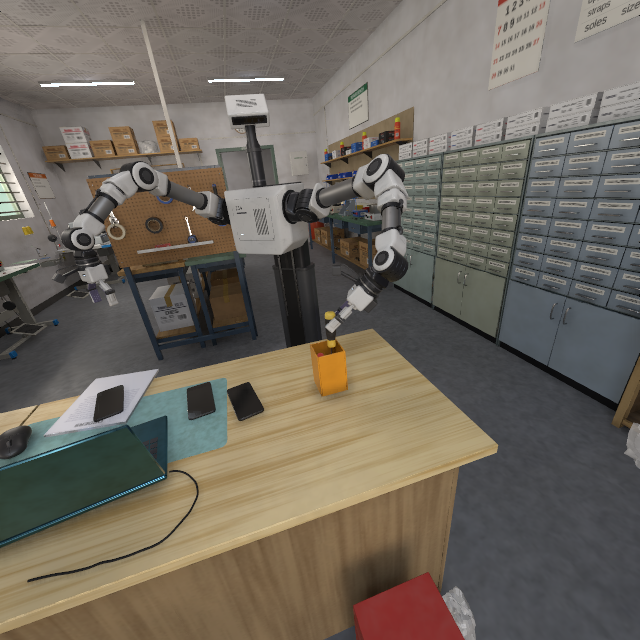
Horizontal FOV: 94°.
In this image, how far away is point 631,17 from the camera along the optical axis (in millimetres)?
1485

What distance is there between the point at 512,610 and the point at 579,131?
2119mm

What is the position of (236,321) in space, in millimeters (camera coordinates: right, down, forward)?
(-788, 14, 2791)

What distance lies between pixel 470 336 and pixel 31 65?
582.8cm

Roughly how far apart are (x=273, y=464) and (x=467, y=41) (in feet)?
11.114

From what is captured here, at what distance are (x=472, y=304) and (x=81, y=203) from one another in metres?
7.095

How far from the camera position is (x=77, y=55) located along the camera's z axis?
343.9cm

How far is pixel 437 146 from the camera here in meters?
2.592

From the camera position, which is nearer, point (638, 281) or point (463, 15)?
point (638, 281)

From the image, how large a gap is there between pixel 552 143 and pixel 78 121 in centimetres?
718.1

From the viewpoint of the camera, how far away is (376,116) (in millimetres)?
3945

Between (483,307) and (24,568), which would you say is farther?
(483,307)

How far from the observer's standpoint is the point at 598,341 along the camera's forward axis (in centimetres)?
163.0

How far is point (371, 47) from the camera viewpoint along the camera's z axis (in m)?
3.730

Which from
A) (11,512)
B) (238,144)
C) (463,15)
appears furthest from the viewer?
(238,144)

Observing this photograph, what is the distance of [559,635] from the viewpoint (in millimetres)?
894

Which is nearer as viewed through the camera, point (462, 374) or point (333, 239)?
point (462, 374)

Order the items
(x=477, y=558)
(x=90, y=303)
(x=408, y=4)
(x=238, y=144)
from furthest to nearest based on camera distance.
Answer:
1. (x=238, y=144)
2. (x=90, y=303)
3. (x=408, y=4)
4. (x=477, y=558)

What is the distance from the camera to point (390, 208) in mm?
769

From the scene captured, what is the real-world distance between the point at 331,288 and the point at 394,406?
10.786 feet

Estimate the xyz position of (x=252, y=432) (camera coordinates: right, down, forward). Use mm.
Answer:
(-168, 280, 736)

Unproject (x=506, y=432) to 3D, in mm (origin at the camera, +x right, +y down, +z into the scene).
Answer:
(1001, 604, 1586)

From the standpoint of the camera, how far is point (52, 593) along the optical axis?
467 millimetres
